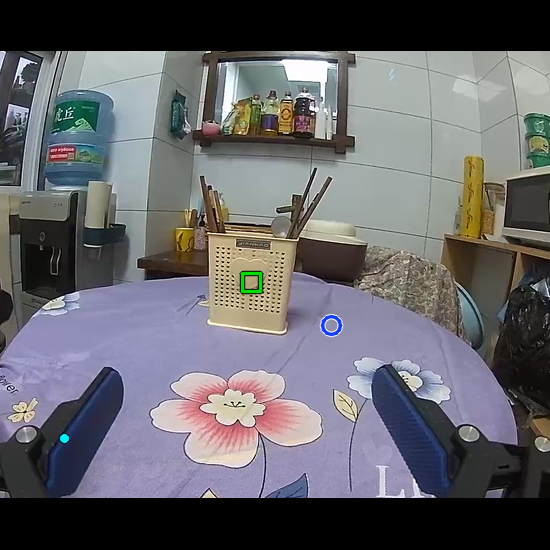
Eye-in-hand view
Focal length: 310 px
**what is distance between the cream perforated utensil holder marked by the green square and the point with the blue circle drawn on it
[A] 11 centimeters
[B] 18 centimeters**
[B]

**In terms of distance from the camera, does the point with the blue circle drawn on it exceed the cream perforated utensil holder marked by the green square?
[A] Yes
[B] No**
[A]

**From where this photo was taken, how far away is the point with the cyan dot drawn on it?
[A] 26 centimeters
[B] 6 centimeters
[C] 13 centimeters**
[B]

